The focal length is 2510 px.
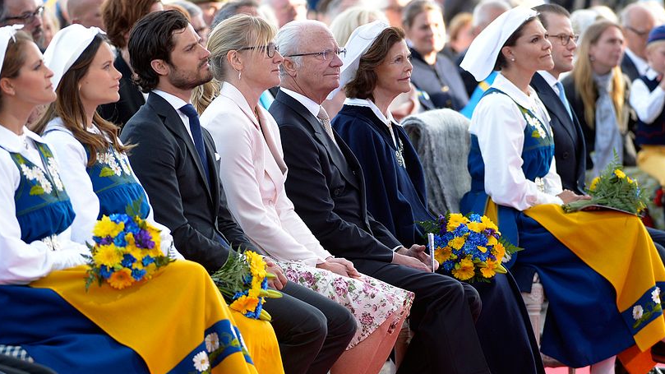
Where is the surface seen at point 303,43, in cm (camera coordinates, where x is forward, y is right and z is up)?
(976, -11, 56)

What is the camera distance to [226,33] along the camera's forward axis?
9.28 metres

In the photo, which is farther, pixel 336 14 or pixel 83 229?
pixel 336 14

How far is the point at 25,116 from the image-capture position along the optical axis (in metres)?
7.23

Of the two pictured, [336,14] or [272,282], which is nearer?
[272,282]

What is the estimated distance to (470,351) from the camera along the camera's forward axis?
9218 mm

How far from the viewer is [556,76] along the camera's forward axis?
490 inches

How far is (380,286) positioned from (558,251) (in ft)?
6.58

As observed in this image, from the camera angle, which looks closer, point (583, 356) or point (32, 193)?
point (32, 193)

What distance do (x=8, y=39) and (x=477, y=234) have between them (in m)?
3.00

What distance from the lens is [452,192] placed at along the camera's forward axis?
11339 mm

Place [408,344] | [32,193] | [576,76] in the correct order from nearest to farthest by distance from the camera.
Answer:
[32,193] < [408,344] < [576,76]

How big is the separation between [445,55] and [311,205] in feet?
27.5

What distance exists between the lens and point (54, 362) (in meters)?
6.75

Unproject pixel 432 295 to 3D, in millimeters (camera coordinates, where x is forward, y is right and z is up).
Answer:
(9234, 368, -399)

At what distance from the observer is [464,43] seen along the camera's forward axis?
20232mm

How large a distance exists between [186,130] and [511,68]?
10.4ft

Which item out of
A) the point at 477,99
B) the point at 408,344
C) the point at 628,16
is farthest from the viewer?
the point at 628,16

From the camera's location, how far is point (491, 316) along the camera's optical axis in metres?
9.76

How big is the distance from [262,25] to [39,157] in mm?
2235

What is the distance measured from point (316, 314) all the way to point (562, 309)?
2825 millimetres

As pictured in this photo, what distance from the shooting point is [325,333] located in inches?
316

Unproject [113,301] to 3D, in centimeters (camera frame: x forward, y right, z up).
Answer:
(690, -60, -31)
